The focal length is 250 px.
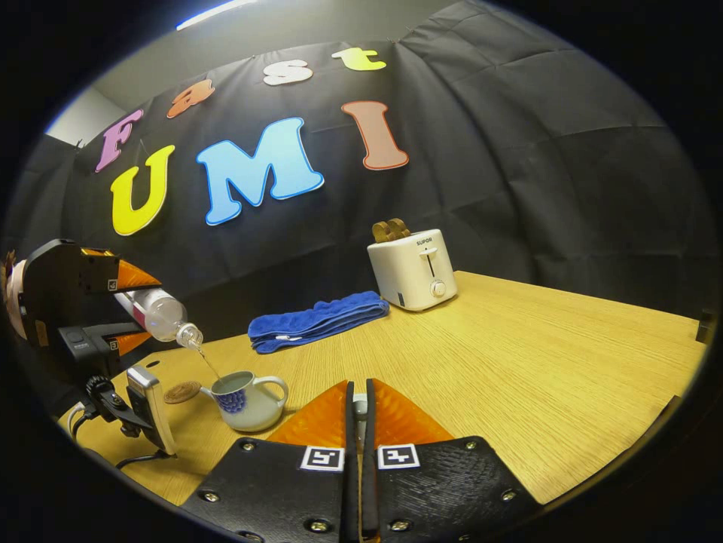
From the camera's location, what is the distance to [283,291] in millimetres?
665

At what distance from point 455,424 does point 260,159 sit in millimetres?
810

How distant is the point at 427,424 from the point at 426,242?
16.16 inches

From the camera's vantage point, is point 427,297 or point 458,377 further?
point 427,297

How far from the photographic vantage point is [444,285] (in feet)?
1.528

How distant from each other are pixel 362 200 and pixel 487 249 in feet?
1.383

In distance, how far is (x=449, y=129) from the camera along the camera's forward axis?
648mm

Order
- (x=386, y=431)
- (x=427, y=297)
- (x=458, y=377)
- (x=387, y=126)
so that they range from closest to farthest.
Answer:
(x=386, y=431) < (x=458, y=377) < (x=427, y=297) < (x=387, y=126)

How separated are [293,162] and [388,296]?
0.518 meters

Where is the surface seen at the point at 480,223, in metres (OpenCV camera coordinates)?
(0.369, -0.171, 0.677)

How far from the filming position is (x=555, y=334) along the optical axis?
223 millimetres

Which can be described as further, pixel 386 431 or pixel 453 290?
pixel 453 290

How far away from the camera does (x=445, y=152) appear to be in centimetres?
69.1

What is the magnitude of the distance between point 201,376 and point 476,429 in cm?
49.3

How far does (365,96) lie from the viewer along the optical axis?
2.230 ft

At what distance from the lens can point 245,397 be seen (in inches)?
7.70

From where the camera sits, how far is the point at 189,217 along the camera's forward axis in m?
0.591

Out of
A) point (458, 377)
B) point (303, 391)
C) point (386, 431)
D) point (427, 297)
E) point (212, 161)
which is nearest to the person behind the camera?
point (386, 431)

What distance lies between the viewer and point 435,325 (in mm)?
390

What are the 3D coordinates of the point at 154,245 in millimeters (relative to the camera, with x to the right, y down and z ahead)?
(-668, -103, 567)

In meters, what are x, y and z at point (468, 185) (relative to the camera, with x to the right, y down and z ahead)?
(0.337, -0.306, 0.664)

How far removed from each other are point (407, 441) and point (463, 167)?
2.641 ft
